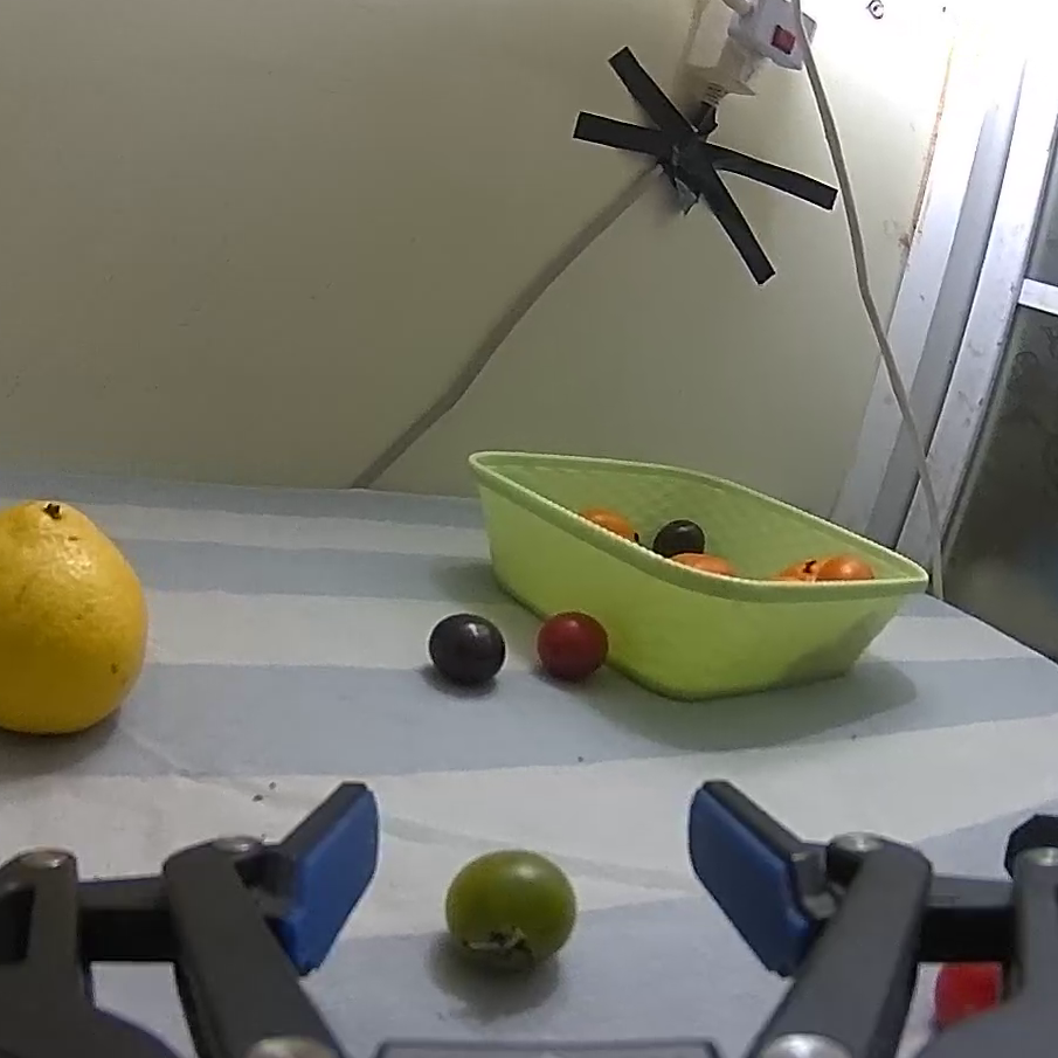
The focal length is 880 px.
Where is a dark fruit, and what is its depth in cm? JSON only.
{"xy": [463, 647], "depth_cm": 29.9}
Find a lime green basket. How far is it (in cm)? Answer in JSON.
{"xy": [684, 631], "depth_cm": 31.1}
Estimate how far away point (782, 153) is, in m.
0.587
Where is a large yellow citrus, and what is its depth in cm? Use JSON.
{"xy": [34, 615], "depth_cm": 19.0}
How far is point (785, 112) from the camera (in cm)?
57.3
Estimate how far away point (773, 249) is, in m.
0.621
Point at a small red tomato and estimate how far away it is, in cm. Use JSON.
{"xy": [573, 642], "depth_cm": 32.1}
